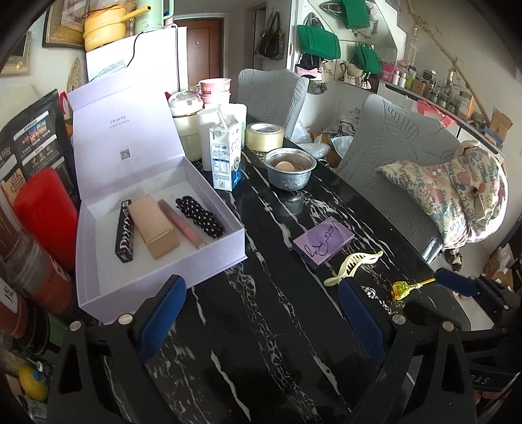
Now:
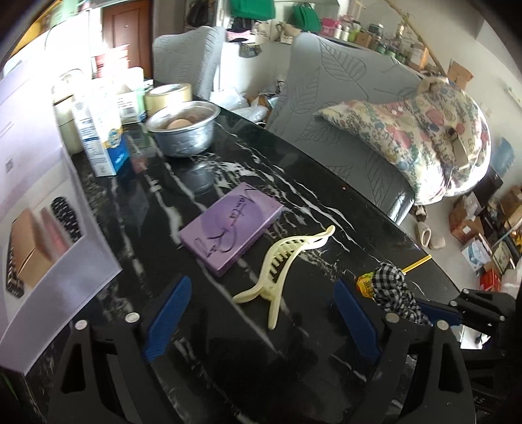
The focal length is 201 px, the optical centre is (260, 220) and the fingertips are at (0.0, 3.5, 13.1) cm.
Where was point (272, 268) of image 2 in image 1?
[348, 268]
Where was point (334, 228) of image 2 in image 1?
[382, 253]
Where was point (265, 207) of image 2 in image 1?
[344, 234]
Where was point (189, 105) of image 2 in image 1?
[290, 151]
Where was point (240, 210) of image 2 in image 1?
[330, 233]
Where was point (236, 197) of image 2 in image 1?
[327, 225]
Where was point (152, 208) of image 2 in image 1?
[268, 222]
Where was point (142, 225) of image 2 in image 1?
[259, 231]
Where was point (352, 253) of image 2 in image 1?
[391, 271]
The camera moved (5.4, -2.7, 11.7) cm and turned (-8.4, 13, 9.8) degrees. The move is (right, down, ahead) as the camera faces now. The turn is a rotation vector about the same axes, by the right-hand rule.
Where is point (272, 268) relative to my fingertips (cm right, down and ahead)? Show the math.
Match in image 1: (348, 268)
Lens distortion: small
Without the rotation = (348, 268) rotated by (8.4, -13, -9.8) degrees = (301, 225)
Parallax in y = 225 - 268 = -43 px
Pixels from centre = 225 - 220 = 5 px
Depth = (focal length * move down - pixels from centre * move ahead) / parallax = (201 * (-2.7) - 5 * 11.7) / (-43) = (-542.7 - 58.5) / (-43) = -601.2 / (-43) = 14.0 cm
Right of the camera = (x - centre x) * depth / focal length = (272 - 260) * 14.0 / 201 = 0.8 cm
Down from the camera = (y - centre y) * depth / focal length = (268 - 220) * 14.0 / 201 = 3.3 cm
From the fingertips = (right, down, depth) - fingertips = (0.8, 3.3, 14.0) - (0.0, 3.5, 13.1) = (0.8, -0.2, 0.9) cm
Between the fingers? maybe
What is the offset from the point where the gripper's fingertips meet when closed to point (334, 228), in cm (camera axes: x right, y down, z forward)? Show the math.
Match in image 1: (382, 253)
Lens distortion: too large to triangulate
Depth by eye ≈ 18.8 cm
Right of the camera ≈ 7.3 cm
Down from the camera ≈ 0.8 cm
From the fingertips = (right, down, depth) - fingertips = (7.3, 0.8, 18.8) - (0.0, 3.5, 13.1) = (7.3, -2.7, 5.7) cm
Between the fingers? no
